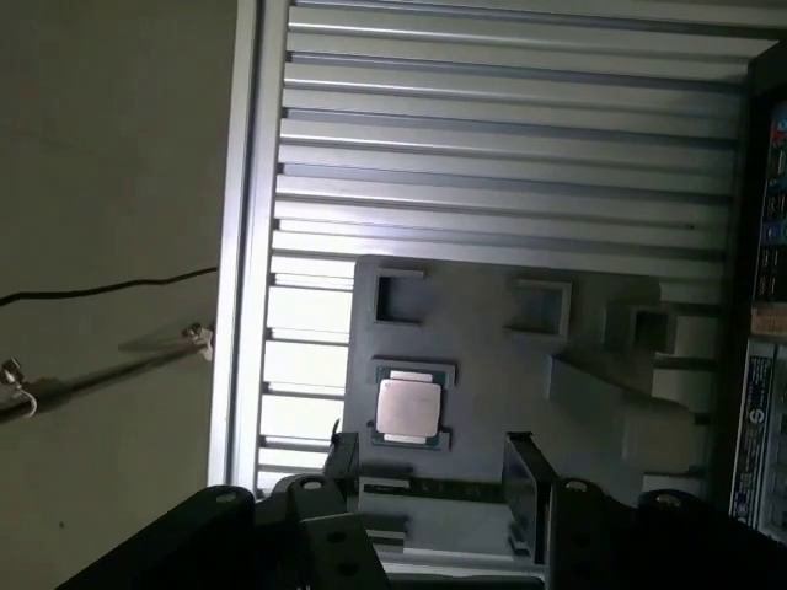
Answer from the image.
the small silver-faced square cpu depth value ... 13 in
